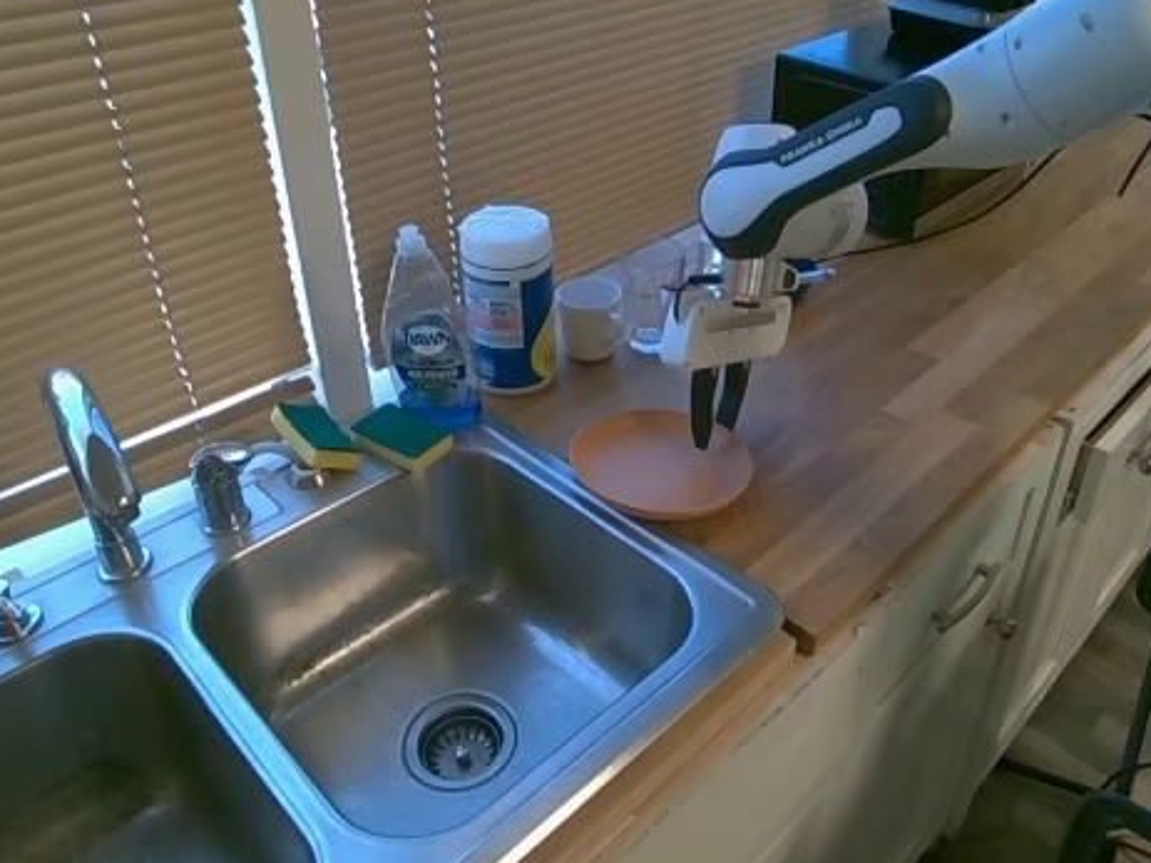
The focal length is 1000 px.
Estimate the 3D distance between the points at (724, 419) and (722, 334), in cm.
12.4
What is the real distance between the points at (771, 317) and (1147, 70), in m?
0.480
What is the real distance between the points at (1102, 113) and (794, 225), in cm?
26.2
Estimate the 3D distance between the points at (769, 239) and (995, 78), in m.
0.229
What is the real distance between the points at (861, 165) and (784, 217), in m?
0.087
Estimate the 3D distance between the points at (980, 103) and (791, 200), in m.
0.170
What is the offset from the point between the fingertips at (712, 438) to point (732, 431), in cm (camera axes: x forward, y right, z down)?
0.6, 2.3, -0.8
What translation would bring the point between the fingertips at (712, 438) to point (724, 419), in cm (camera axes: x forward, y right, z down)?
1.1, 1.5, -2.1
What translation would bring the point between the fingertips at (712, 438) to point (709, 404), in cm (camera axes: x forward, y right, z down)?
-4.1, -0.8, -4.2
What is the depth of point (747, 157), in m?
0.902
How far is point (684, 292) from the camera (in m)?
1.006
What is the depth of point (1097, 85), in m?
0.730
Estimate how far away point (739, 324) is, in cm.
106.8
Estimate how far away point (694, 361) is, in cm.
102.0
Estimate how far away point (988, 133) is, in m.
0.784
